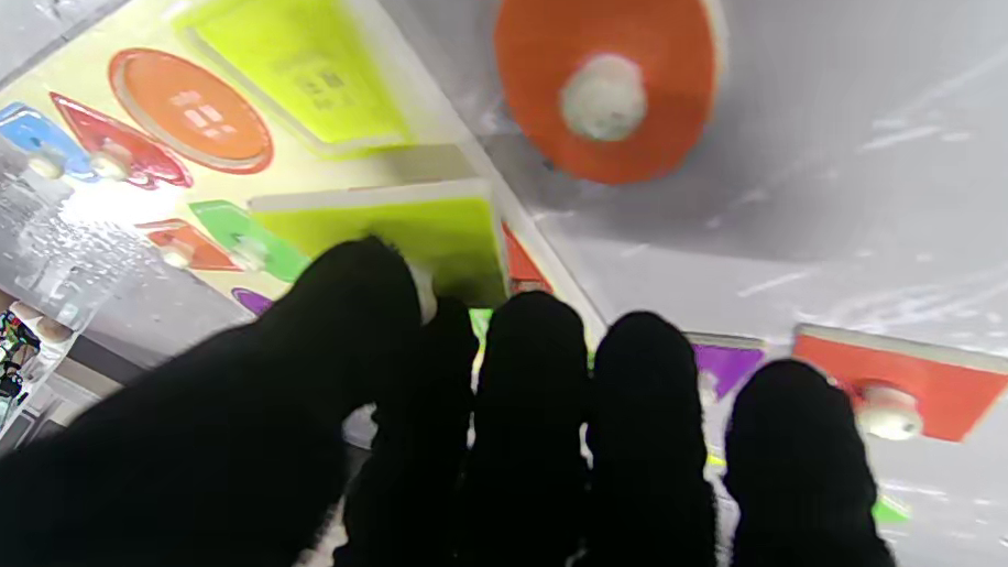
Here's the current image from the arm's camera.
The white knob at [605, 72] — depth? 10 cm
